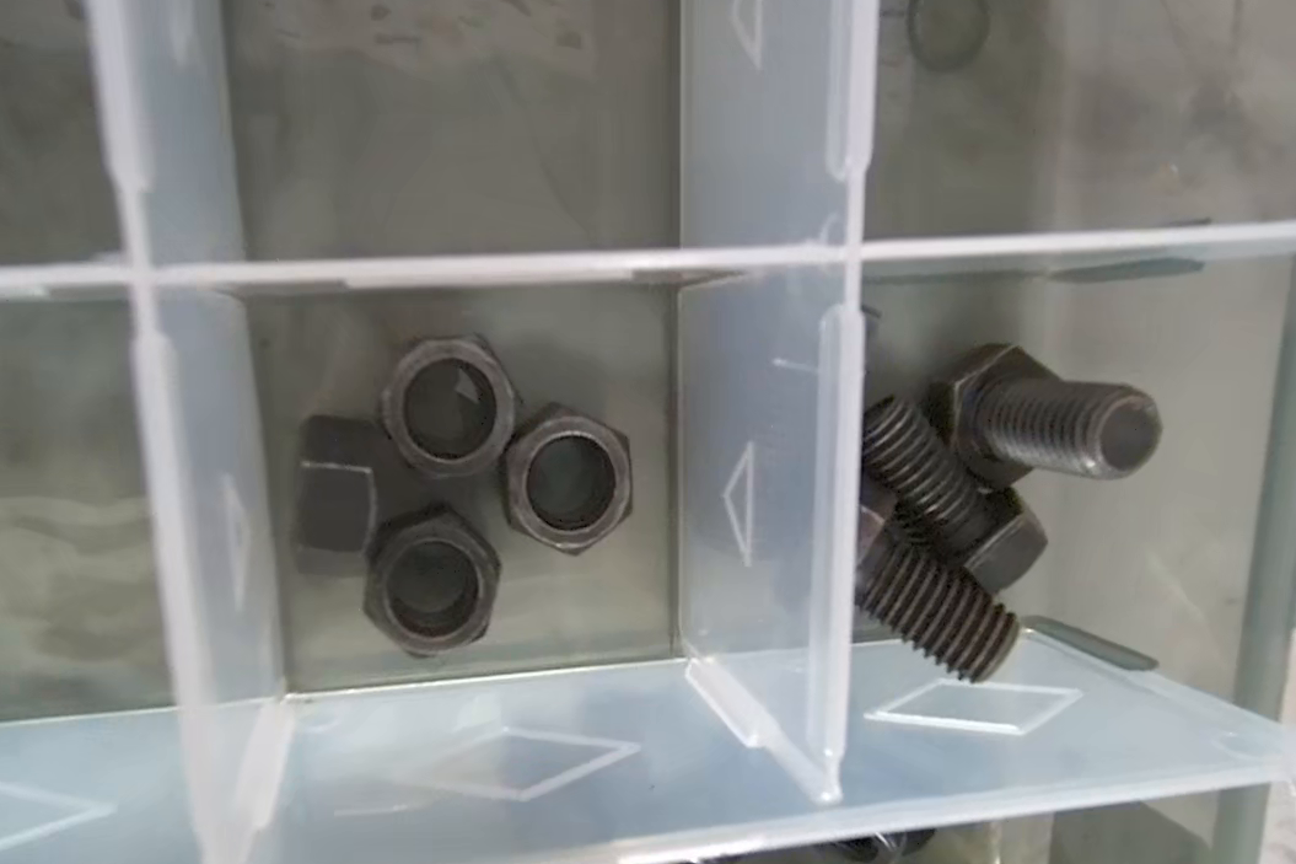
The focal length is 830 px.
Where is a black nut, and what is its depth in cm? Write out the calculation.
Position in the image: (563, 470)
Edges: (507, 450), (629, 511)
Size in pixels = sqrt((629 - 507)**2 + (511 - 450)**2) = 136 px
Actual size ~ 2.2 cm
Depth = focal length * actual size / size in pixels = 830 * 2.2 / 136 = 13.4 cm
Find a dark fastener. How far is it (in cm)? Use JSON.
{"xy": [1021, 418], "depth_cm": 13.3}
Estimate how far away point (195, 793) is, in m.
0.089
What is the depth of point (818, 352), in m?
0.095
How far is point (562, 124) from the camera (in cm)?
13.5
